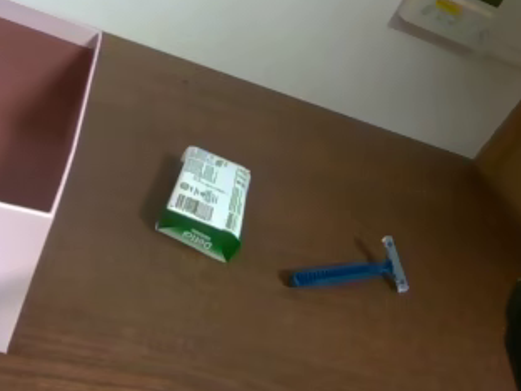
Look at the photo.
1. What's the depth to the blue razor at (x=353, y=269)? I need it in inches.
About 16.3 in.
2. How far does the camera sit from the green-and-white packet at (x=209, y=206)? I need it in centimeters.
About 37.2 cm.
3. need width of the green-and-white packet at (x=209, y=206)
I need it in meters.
About 0.053 m.
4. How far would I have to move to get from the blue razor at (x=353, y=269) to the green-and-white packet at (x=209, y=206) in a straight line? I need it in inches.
About 5.1 in.
